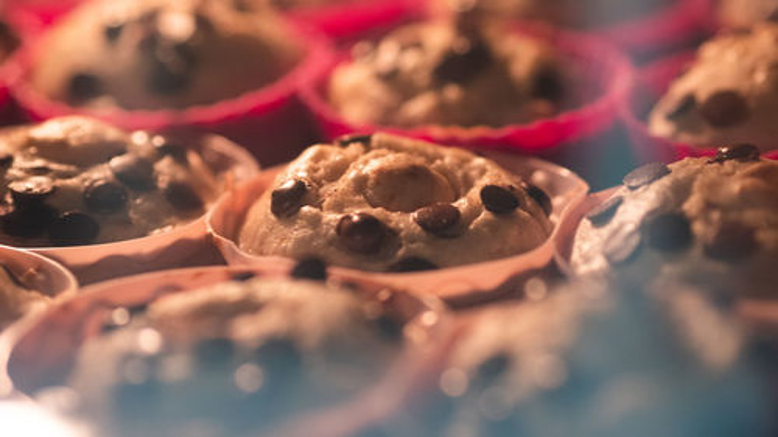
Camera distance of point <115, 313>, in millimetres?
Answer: 205 mm
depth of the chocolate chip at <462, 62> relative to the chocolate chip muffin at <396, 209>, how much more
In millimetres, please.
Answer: 68 mm
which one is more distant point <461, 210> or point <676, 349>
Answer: point <461, 210>
